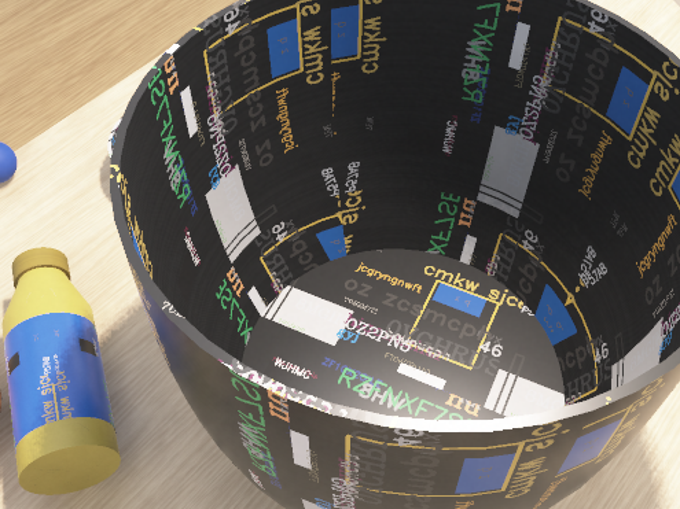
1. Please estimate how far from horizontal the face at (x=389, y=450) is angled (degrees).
90 degrees
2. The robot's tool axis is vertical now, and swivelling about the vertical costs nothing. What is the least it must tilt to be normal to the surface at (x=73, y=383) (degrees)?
28 degrees
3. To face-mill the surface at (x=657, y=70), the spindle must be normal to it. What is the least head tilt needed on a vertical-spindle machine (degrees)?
90 degrees
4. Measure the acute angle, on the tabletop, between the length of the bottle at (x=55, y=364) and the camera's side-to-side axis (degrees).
71 degrees
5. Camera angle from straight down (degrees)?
38 degrees
